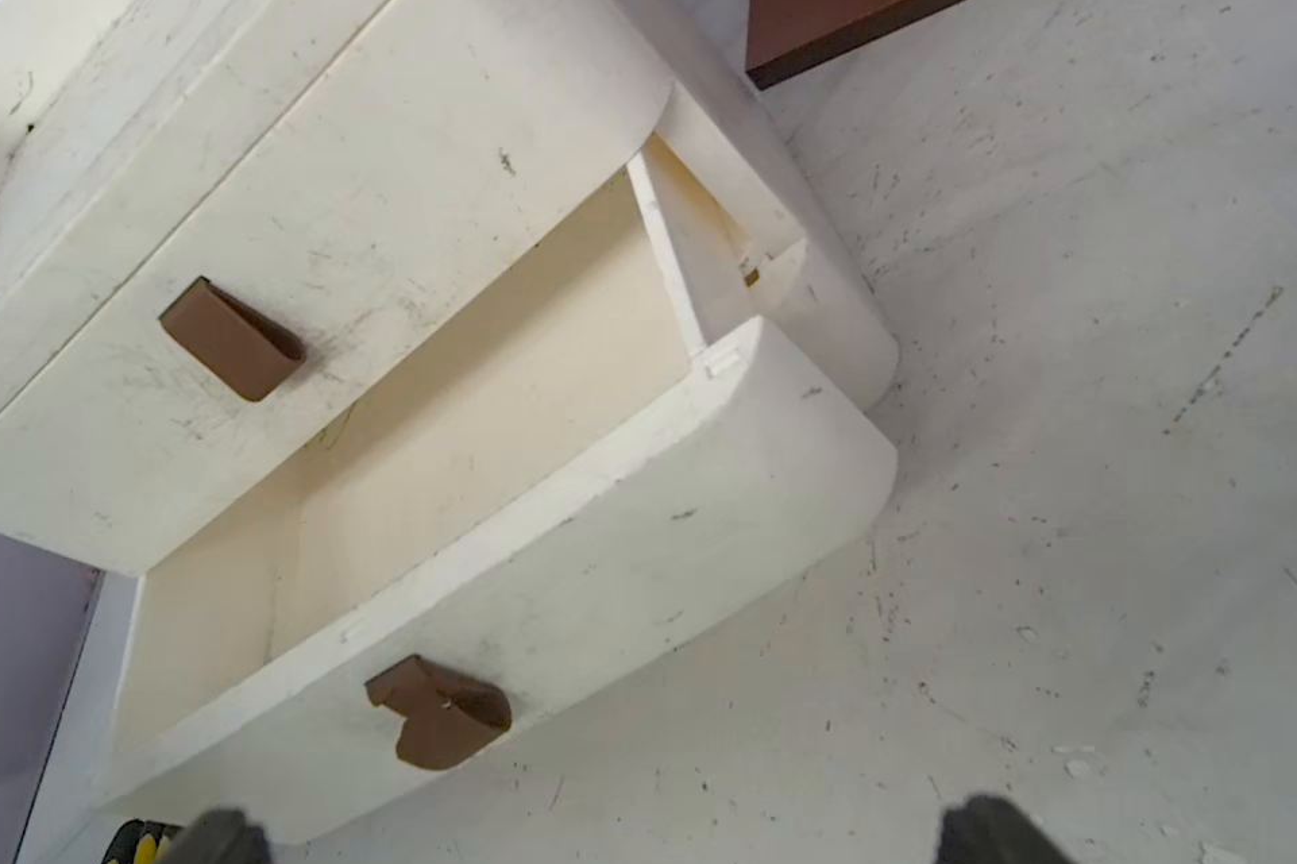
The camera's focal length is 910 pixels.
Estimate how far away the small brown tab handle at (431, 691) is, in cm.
25.9
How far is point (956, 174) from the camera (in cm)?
37.4
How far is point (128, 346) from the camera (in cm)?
26.1
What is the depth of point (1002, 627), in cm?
28.4
